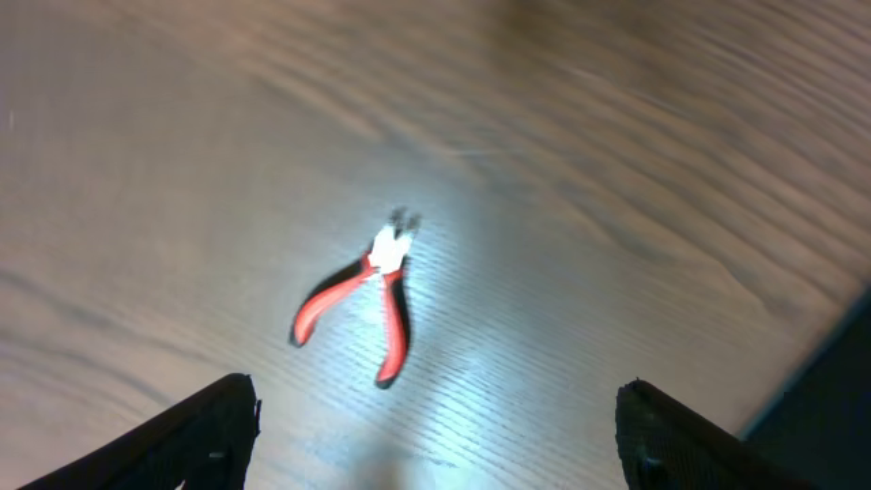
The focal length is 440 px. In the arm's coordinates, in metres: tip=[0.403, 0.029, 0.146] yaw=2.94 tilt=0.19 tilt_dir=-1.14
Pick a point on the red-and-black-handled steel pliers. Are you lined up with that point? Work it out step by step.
Red-and-black-handled steel pliers: at (383, 260)
Spot straight below the gripper: (470, 222)
Gap right in the picture ≈ -0.050 m
Gap up in the picture ≈ -0.026 m
Picture right, in the arm's axes = (cos(yaw), sin(yaw)) = (cos(2.94), sin(2.94)) = (-0.980, 0.200)
Picture up, in the arm's axes = (-sin(yaw), cos(yaw)) = (-0.200, -0.980)
Move = gap right × picture right + gap up × picture up = -0.050 × (-0.980, 0.200) + (-0.026) × (-0.200, -0.980) = (0.054, 0.015) m
Target = tip + move = (0.403, 0.029) + (0.054, 0.015) = (0.457, 0.044) m
Distance to move = √(0.054² + 0.015²) = 0.056 m
Lined up (within 0.02 m)? 0.056 ≥ 0.02, so no
